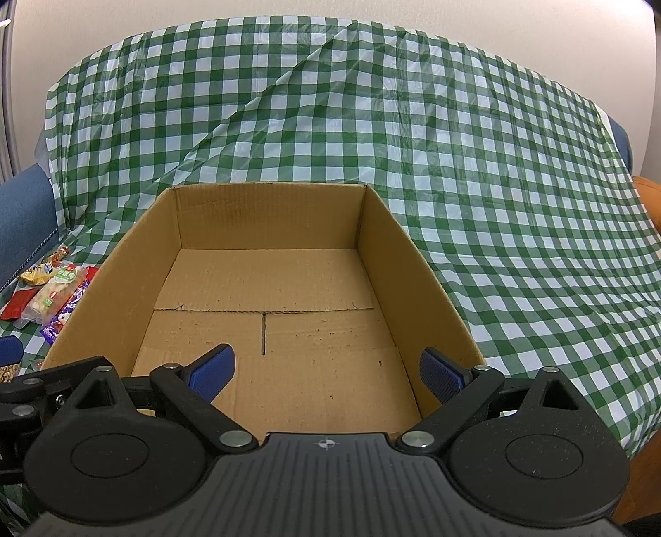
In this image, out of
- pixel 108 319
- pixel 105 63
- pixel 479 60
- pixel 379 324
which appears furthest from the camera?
pixel 479 60

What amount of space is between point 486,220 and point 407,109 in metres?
0.290

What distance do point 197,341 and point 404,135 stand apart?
1.801 ft

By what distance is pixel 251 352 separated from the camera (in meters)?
0.298

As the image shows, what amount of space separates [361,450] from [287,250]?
408 mm

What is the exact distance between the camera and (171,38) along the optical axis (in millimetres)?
467

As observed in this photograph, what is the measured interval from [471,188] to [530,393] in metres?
0.621

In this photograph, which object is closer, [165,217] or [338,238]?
[165,217]

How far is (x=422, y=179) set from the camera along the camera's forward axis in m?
0.585

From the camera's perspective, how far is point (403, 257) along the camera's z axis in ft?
0.976

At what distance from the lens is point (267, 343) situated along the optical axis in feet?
1.021

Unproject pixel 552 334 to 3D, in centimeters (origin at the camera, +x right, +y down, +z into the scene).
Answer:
(34.1, 8.8, 37.2)

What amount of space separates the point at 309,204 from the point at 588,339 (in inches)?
19.33

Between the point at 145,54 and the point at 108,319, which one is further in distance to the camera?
the point at 145,54

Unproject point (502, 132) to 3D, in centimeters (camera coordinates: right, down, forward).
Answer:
(42.3, -35.0, 60.2)

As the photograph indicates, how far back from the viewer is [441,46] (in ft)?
1.847

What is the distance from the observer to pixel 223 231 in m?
0.423

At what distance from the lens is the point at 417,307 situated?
0.871ft

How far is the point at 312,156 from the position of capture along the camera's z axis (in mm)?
570

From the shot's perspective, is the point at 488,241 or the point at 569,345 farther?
the point at 488,241

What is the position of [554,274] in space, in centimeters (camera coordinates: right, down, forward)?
(46.4, -0.5, 50.9)

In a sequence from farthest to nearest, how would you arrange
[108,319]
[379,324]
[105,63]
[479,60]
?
[479,60], [105,63], [379,324], [108,319]

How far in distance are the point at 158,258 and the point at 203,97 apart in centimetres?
40.5
